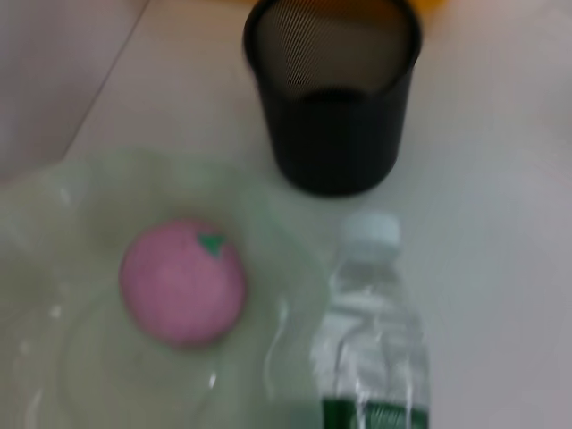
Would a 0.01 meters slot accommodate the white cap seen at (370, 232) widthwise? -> No
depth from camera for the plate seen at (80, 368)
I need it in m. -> 0.306 meters.
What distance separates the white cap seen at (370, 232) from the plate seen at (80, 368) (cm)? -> About 17.7 centimeters apart.
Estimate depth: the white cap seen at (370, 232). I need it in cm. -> About 27.6 centimeters from the camera.
